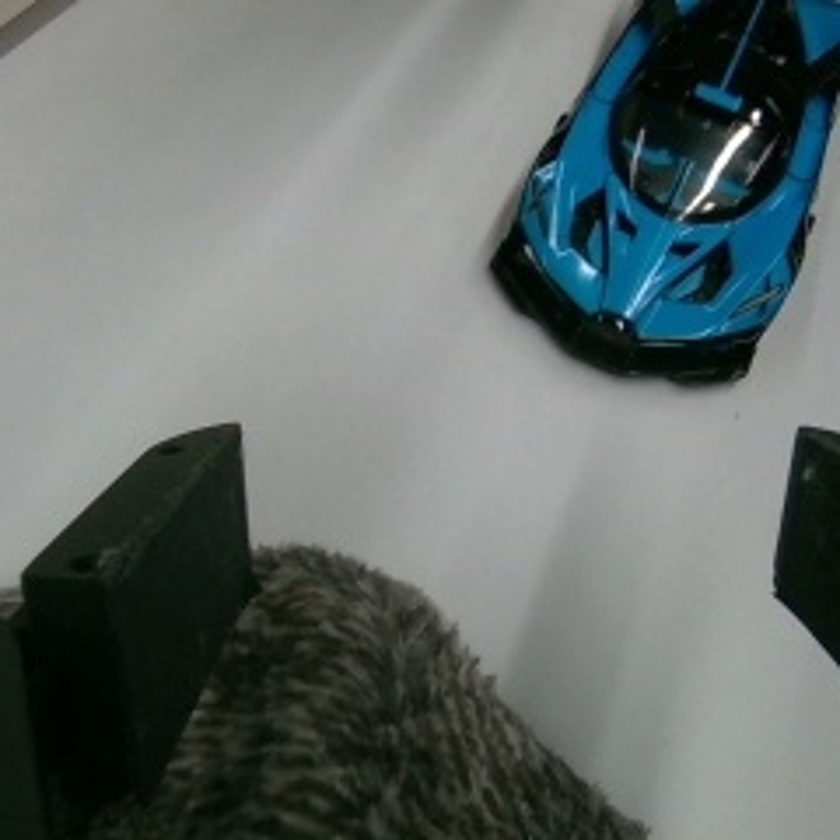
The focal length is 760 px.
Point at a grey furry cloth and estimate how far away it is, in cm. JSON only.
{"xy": [351, 740], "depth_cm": 9.0}
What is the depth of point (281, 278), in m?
0.185
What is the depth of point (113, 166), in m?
0.197
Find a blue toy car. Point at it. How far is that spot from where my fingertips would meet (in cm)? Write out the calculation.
Where the fingertips would meet: at (512, 470), depth ≈ 11.4 cm
Blue toy car: at (652, 250), depth ≈ 17.4 cm
Ahead = object depth − fingertip depth = 17.4 − 11.4 = 6.0 cm
Right of the fingertips ≈ 3.7 cm
Down from the fingertips ≈ -4.7 cm
Distance = √(ahead² + right² + down²) = √(6.0² + 3.7² + (-4.7)²) = 8.5 cm
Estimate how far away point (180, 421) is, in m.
0.164
